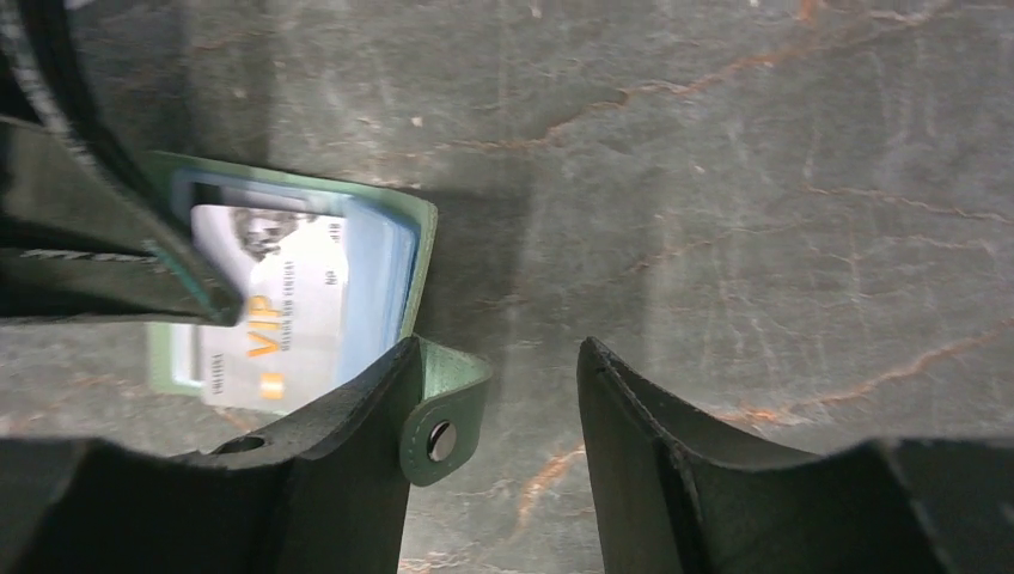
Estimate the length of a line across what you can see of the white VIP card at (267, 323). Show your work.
True span ≈ 8.6 cm
Endpoints: (265, 410), (270, 209)
Apparent span = √((270 − 265)² + (410 − 209)²) = 201 px
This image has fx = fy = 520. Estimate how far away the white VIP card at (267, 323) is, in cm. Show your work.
Depth = focal length × true span / apparent span = 520 × 8.6 / 201 = 22.2 cm
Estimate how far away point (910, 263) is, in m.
0.181
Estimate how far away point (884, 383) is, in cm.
19.0
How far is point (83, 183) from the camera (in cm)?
16.0
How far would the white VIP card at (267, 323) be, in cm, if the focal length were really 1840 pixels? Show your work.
Depth = focal length × true span / apparent span = 1840 × 8.6 / 201 = 78.7 cm
